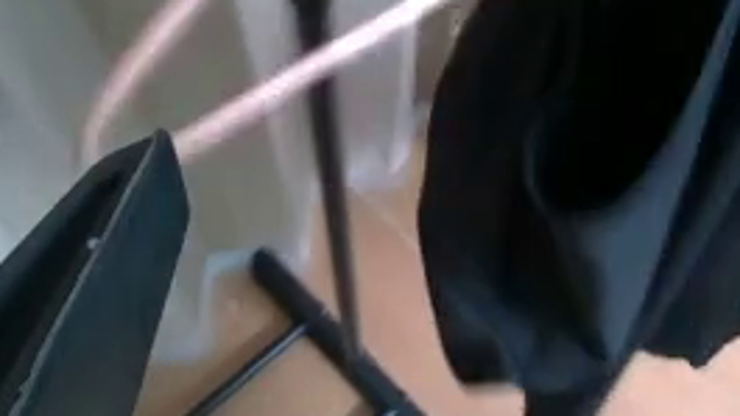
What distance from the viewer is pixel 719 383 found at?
1212mm

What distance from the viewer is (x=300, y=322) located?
124.7 centimetres

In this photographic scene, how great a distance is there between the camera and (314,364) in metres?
1.237

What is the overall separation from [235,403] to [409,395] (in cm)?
22.9

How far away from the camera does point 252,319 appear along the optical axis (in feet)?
4.151

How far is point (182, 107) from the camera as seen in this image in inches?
34.43

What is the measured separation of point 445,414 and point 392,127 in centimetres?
39.5

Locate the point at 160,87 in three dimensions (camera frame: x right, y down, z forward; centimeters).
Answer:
(-18.7, -10.9, 83.5)

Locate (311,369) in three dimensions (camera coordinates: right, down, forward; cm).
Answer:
(-7.7, 21.9, 123.2)

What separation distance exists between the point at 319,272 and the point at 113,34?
63.5 centimetres

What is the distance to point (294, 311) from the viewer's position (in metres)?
1.248

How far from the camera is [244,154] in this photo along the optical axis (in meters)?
1.015

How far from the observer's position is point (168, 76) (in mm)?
828

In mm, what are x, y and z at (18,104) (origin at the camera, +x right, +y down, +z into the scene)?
(-251, -74, 672)

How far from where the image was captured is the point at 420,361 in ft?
4.080
